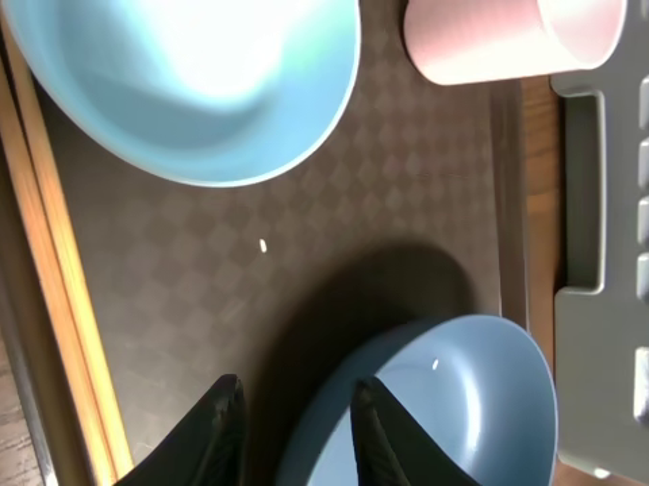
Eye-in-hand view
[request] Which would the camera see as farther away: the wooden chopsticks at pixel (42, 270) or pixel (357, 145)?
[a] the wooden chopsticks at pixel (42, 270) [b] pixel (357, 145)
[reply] b
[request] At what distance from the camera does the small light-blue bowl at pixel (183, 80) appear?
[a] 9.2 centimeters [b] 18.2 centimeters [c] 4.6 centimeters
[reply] b
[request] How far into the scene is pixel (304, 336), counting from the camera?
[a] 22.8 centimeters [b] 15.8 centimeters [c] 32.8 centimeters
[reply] a
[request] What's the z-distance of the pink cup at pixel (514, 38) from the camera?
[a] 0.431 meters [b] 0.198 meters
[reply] b
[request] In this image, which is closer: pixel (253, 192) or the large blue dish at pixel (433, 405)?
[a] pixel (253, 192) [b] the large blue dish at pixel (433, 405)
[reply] a
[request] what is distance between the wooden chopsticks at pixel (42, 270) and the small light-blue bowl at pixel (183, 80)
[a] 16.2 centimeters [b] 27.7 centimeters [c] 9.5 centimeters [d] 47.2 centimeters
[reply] c
